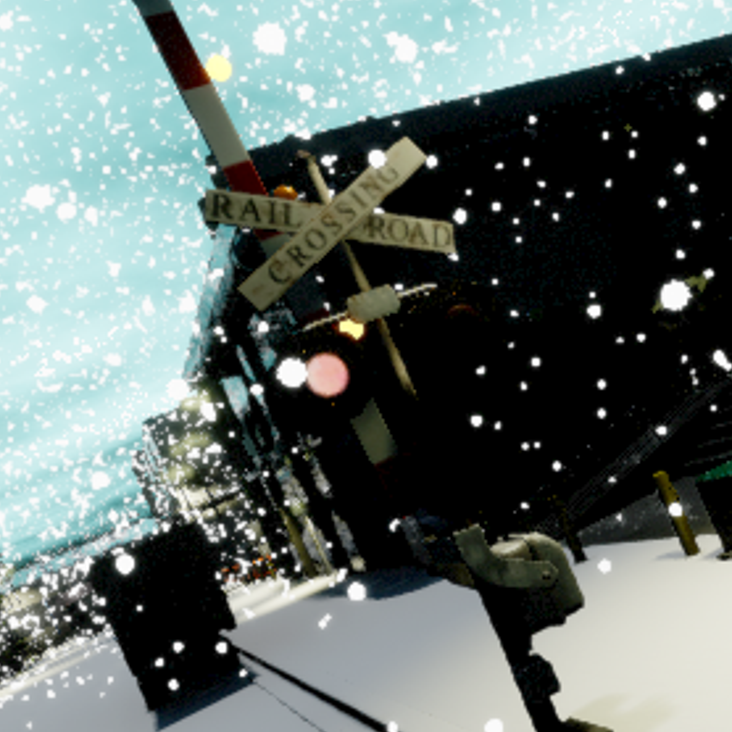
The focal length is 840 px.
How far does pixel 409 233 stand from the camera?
22.8ft

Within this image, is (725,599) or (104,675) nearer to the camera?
(725,599)

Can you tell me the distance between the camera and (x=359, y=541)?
26958 mm

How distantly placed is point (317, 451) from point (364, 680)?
15.6m

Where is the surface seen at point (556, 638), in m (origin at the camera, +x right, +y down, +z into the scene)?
(2.30, 3.27, 9.57)

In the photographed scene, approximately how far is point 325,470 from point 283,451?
287 centimetres

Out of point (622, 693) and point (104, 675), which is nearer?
point (622, 693)

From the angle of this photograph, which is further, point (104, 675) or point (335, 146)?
point (104, 675)

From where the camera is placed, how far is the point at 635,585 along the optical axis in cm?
1035

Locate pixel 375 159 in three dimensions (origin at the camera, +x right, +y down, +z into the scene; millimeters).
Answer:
(111, -1487, 6413)

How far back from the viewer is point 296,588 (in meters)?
33.5

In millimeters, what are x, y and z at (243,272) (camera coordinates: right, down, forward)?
(-2788, -2122, 21011)

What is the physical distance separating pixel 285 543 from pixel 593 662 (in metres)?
31.1

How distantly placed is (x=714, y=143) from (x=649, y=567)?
58.7 ft

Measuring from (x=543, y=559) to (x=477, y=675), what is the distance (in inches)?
151

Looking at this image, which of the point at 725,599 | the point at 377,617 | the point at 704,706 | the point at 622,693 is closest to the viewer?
the point at 704,706

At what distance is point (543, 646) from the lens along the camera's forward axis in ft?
31.2

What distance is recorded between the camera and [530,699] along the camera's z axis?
6120 mm

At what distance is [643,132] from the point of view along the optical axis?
74.7 ft

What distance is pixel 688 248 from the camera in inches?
919

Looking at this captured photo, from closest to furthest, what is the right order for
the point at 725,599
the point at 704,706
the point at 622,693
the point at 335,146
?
the point at 704,706
the point at 622,693
the point at 725,599
the point at 335,146

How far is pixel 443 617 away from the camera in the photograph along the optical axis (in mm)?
14027

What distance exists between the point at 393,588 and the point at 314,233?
15.4 metres
